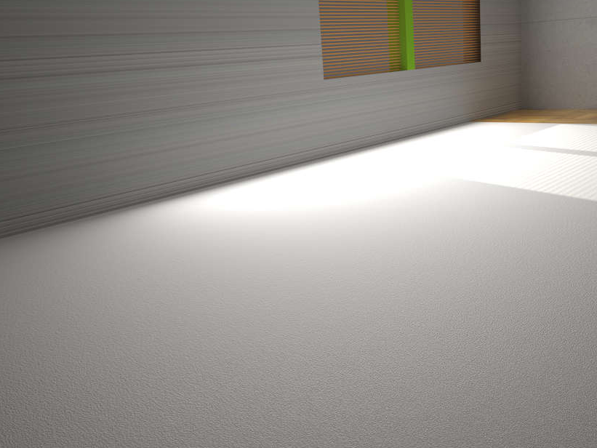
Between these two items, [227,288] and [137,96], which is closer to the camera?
[227,288]

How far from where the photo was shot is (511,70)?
7.93 metres

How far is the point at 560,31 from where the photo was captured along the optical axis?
767 cm

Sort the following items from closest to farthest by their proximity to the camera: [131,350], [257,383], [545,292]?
[257,383] → [131,350] → [545,292]

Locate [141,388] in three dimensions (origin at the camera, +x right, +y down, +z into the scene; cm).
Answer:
(-44, 46, 185)

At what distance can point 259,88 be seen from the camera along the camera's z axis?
490 cm

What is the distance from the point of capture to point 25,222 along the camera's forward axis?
374 centimetres

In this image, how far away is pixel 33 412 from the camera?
1769 mm

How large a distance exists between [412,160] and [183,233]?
2302mm

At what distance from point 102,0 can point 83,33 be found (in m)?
0.25

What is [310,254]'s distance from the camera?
292 centimetres

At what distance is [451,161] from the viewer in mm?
4929

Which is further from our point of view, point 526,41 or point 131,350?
point 526,41

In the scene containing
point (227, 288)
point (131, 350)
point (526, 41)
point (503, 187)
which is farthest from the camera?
point (526, 41)

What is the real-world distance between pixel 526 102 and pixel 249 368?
729 centimetres

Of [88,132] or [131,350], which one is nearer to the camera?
[131,350]

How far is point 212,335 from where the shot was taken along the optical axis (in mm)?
2150

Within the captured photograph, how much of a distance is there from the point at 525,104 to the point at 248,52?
480 centimetres

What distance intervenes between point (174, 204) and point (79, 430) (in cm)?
261

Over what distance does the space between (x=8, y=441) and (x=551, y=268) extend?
76.3 inches

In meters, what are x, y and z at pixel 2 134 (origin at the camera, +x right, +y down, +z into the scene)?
(-1.62, -0.49, 3.57)

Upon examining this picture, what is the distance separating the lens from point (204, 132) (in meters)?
4.57

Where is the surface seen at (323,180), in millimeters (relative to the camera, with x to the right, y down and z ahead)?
(181, -308, 4552)
